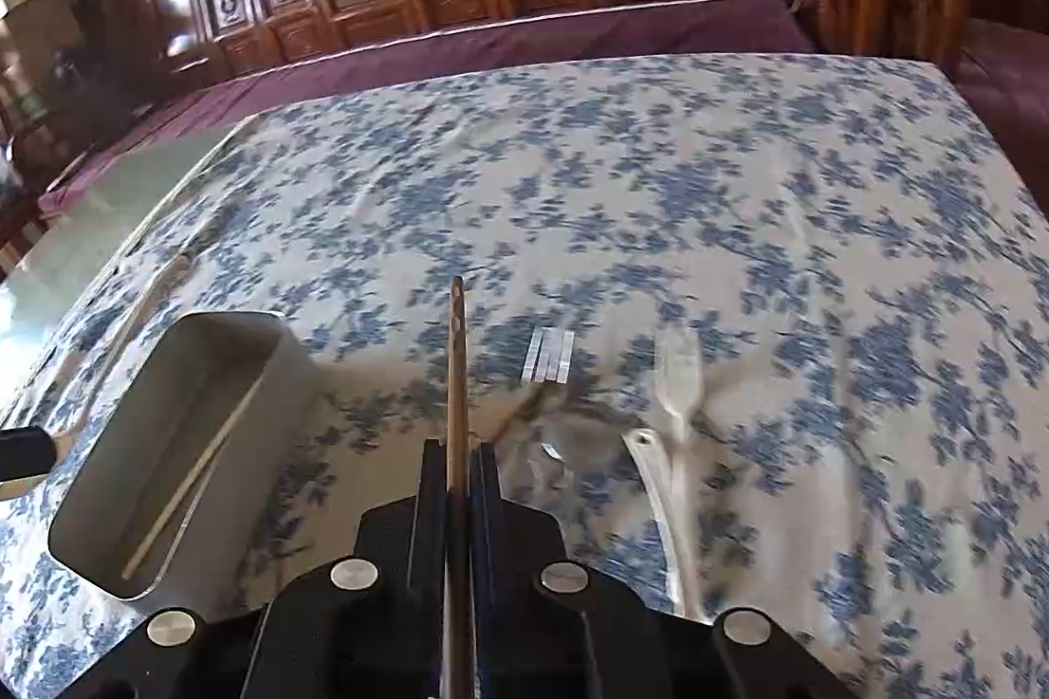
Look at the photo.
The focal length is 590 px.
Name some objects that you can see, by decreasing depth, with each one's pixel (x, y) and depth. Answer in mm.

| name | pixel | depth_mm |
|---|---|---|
| gray rectangular container | [206, 365] | 424 |
| white plastic fork | [678, 376] | 312 |

